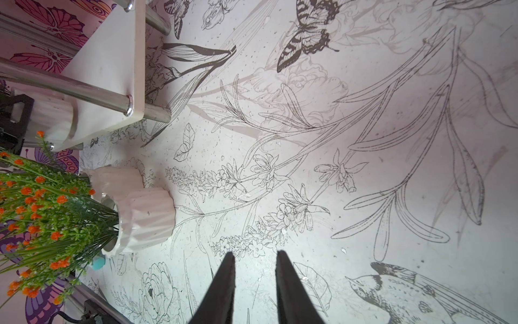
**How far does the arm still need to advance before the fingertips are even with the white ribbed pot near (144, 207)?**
about 0.150m

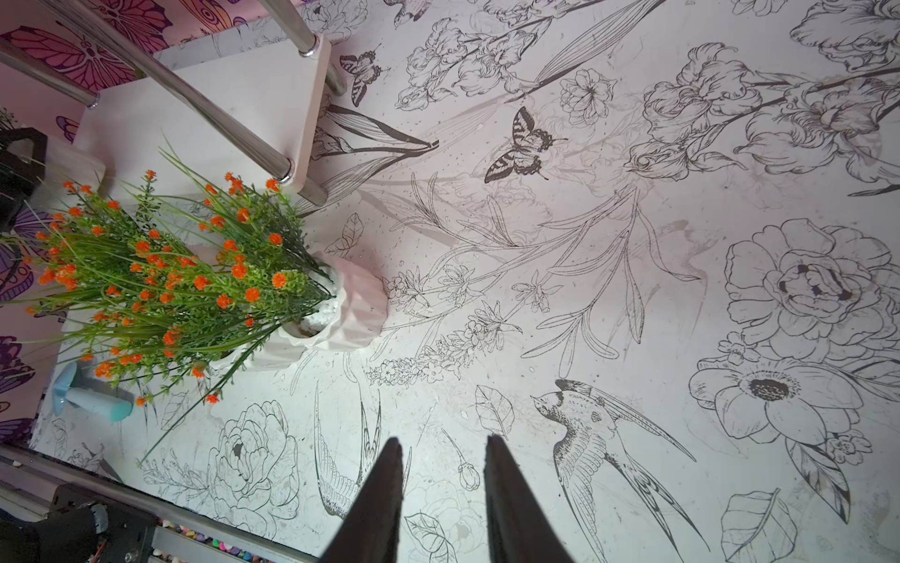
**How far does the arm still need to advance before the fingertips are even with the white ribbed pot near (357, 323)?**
about 0.191m

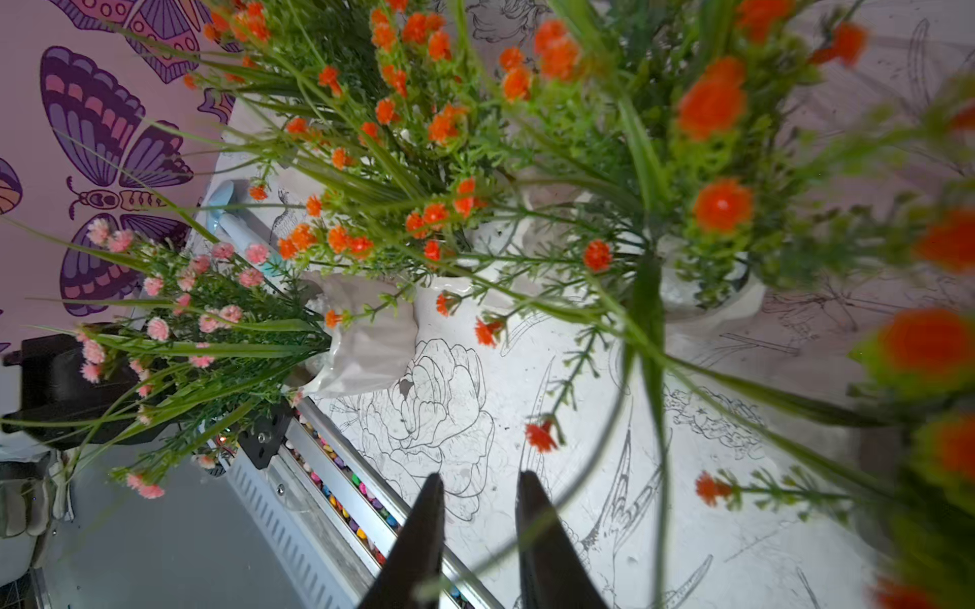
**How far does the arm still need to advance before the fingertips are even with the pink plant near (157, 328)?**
about 0.070m

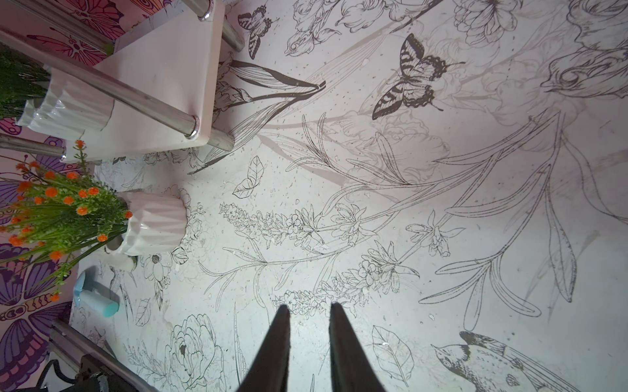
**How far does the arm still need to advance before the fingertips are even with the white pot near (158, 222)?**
about 0.212m

